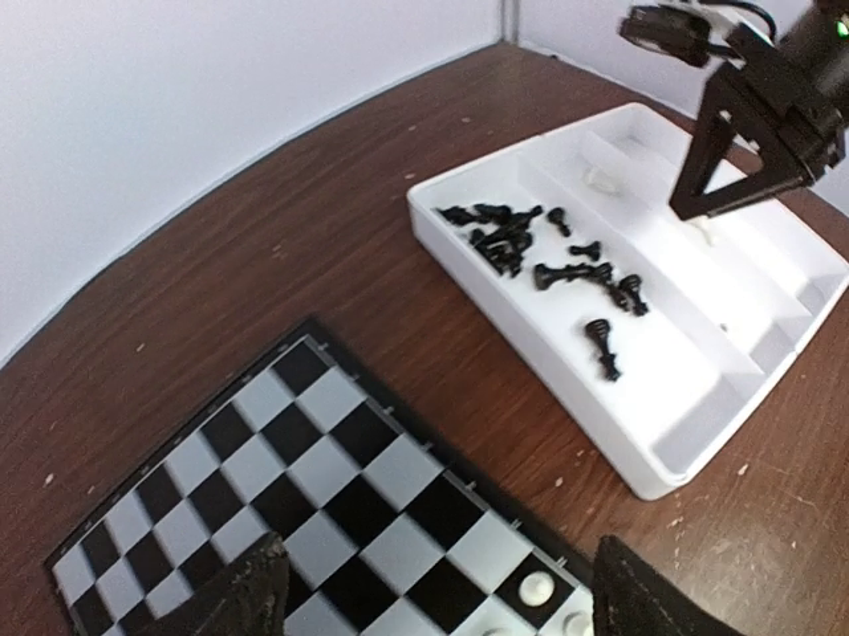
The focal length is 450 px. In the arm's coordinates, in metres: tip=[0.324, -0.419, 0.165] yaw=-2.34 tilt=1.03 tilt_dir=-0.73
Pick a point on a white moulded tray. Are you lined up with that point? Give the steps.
White moulded tray: pixel (738, 301)
Spot straight below the gripper: (458, 584)
Offset right in the picture ~ 0.223 m
Offset up in the picture ~ 0.177 m
Picture right, in the arm's axes = (cos(yaw), sin(yaw)) = (cos(-2.34), sin(-2.34)) = (-0.696, -0.718)
Picture up, in the arm's axes = (-sin(yaw), cos(yaw)) = (0.718, -0.696)
Move = offset right * picture right + offset up * picture up = 0.223 * (-0.696, -0.718) + 0.177 * (0.718, -0.696) = (-0.028, -0.283) m
Goal = tip + move = (0.324, -0.419) + (-0.028, -0.283) = (0.296, -0.702) m
Length of the move = sqrt((-0.028)**2 + (-0.283)**2) = 0.284 m
Lined up (within 0.02 m)? 0.284 >= 0.02, so no
